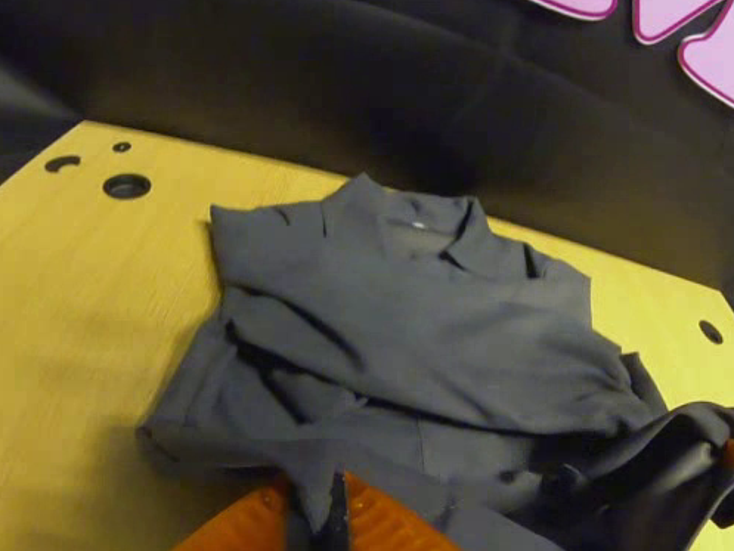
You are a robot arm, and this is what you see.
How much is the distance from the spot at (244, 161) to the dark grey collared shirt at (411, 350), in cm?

35.5 cm

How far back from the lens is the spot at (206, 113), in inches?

19.6 in

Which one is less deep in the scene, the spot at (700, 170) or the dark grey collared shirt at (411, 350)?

the dark grey collared shirt at (411, 350)

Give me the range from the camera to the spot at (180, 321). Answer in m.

0.355 m

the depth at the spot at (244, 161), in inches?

21.6 in

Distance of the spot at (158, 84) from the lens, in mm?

460 mm

